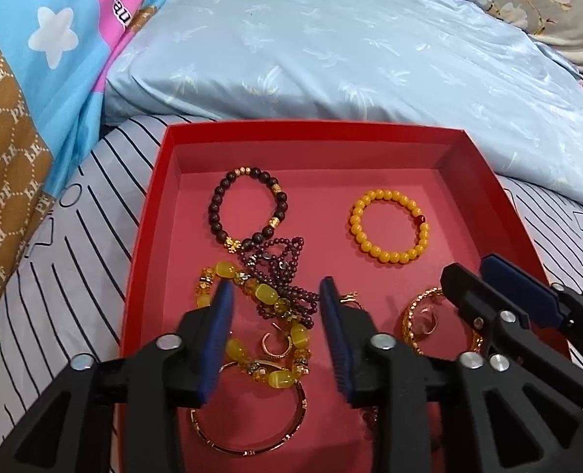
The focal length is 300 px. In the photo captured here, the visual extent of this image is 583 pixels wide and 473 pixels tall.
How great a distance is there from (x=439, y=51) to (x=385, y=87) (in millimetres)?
204

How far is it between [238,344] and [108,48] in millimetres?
328

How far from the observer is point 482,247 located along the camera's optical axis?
20.3cm

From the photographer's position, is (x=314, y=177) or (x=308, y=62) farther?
(x=308, y=62)

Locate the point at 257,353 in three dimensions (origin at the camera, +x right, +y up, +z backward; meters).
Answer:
(-0.018, -0.067, -0.160)

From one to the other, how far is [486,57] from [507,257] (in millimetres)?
441

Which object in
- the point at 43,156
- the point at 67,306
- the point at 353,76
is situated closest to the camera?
the point at 67,306

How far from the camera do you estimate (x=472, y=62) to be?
356 millimetres

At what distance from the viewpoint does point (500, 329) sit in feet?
0.27

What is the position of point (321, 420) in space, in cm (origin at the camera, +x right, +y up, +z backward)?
(1.7, -10.1, -14.2)

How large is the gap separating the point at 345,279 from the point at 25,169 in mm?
261

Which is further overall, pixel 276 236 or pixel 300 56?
pixel 300 56

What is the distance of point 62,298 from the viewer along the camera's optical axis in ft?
0.52

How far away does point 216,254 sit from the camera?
19.0 centimetres

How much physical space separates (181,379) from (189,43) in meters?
0.34

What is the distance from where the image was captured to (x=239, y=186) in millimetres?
220

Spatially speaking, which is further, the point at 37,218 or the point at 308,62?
the point at 308,62

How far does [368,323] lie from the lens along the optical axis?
9.1 cm

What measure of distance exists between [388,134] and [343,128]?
3.8cm

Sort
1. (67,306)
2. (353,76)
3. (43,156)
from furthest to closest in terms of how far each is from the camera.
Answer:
(353,76)
(43,156)
(67,306)

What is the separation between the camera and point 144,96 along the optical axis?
25.5 cm

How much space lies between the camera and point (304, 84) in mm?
245

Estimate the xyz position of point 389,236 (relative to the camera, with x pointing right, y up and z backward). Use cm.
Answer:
(7.0, -0.1, -20.8)
